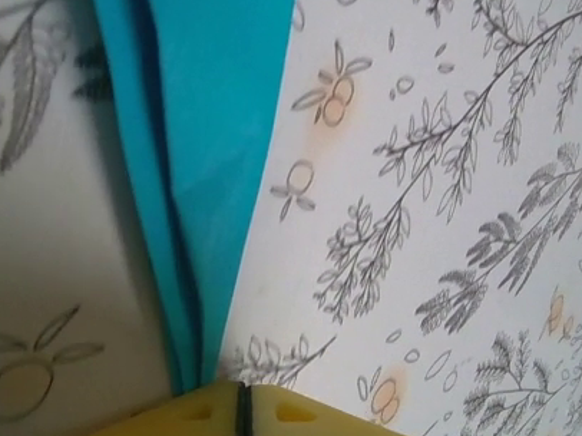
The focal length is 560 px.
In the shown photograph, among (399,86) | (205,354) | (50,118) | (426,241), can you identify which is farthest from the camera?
(426,241)

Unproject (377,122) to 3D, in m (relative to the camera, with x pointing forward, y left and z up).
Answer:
(0.105, -0.016, 0.018)

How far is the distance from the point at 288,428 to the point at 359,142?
52 millimetres

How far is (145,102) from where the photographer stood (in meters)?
0.068

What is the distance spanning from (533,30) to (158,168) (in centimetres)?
10.9

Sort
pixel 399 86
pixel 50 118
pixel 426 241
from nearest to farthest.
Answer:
pixel 50 118, pixel 399 86, pixel 426 241

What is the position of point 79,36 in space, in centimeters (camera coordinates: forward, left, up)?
(6.1, 2.4, 2.1)

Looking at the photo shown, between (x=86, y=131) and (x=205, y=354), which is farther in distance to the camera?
(x=205, y=354)

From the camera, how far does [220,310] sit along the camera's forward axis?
0.085 meters

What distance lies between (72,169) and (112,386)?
1.25 inches

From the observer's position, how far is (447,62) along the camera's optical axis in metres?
0.117

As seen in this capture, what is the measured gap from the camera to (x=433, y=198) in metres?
0.126

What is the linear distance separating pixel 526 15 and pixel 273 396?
108mm

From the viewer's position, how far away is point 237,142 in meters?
0.078

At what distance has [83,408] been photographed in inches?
2.91

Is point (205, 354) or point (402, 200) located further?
point (402, 200)

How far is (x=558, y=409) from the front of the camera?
23.7 centimetres

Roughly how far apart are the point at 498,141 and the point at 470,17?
3.5 cm

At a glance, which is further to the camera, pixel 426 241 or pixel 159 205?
pixel 426 241

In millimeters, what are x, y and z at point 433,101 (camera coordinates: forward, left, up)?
(116, -29, 24)

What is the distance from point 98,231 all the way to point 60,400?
0.023m

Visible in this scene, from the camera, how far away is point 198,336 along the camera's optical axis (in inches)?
3.33

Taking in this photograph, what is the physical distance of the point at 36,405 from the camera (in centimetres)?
6.8
